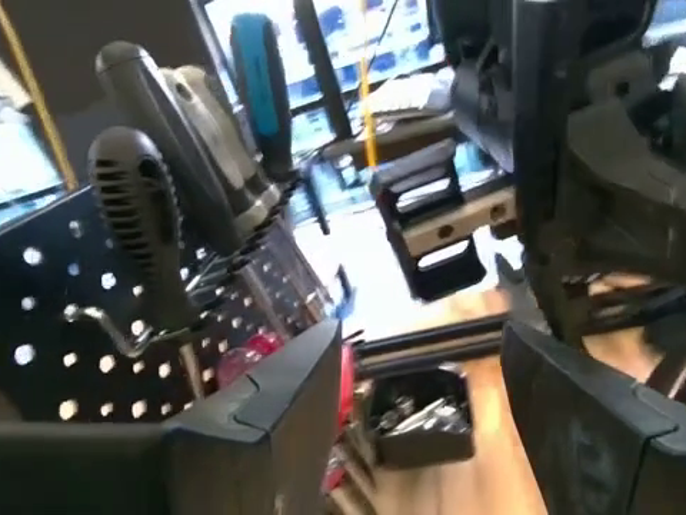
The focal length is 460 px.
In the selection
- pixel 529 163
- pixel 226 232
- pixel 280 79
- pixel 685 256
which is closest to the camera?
pixel 685 256

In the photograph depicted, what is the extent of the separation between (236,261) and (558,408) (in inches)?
8.06

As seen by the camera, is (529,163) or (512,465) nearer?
(529,163)

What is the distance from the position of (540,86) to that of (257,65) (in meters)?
0.195

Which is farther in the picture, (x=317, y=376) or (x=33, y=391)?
(x=33, y=391)

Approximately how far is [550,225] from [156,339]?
0.163 meters

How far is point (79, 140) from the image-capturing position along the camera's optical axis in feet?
10.903

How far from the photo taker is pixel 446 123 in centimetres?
87.0

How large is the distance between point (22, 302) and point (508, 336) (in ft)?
0.509

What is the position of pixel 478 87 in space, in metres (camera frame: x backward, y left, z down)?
(-0.223, -0.066, -0.083)

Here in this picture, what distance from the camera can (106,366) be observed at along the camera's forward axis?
183mm

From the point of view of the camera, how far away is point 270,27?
11.81 inches

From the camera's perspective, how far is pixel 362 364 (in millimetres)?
721

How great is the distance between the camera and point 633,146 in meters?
0.138

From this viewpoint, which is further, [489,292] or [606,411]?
[489,292]

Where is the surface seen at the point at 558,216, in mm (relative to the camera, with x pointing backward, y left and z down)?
(-156, -74, -14)

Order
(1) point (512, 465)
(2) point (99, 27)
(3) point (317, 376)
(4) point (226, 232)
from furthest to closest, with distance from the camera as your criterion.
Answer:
(2) point (99, 27) → (1) point (512, 465) → (4) point (226, 232) → (3) point (317, 376)

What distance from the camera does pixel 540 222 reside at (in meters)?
0.158

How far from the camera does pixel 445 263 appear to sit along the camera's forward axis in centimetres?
18.6

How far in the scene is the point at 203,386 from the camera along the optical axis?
22.6 cm

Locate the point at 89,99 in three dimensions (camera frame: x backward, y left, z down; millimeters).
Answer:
(-3221, 1717, -1071)

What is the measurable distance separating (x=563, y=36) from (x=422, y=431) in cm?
38.8

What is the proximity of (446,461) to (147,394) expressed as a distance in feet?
1.153
